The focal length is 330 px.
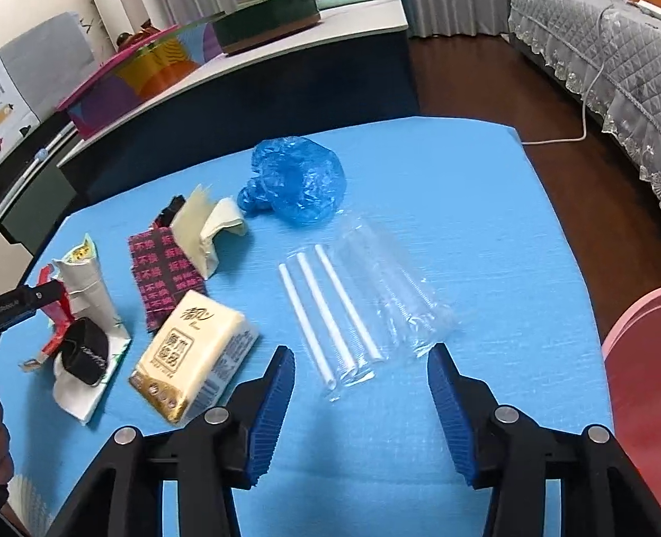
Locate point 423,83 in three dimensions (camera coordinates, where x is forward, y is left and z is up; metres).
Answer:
(1.139, -0.366, 0.763)

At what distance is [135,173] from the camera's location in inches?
15.87

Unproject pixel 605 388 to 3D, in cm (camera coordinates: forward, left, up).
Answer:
(10.5, -12.9, -5.7)

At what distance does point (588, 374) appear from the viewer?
0.113 m

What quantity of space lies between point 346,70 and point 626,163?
2.757ft

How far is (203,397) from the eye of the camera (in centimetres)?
15.2

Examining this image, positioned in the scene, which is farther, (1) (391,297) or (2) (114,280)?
(2) (114,280)

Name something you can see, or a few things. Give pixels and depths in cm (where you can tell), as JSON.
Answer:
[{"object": "blue table", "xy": [466, 182], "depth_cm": 21.7}, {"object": "clear straw packet", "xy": [360, 298]}]

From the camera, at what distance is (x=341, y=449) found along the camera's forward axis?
13.4cm

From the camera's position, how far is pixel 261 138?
341 millimetres

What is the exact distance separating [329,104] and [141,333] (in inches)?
10.68

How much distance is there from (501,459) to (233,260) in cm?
21.6

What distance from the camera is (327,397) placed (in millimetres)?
152

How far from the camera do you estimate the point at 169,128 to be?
13.43 inches

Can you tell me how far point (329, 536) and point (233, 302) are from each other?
0.153 m

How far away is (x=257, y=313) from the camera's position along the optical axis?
199 mm

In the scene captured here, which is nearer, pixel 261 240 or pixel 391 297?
pixel 391 297

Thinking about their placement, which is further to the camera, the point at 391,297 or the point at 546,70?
the point at 546,70
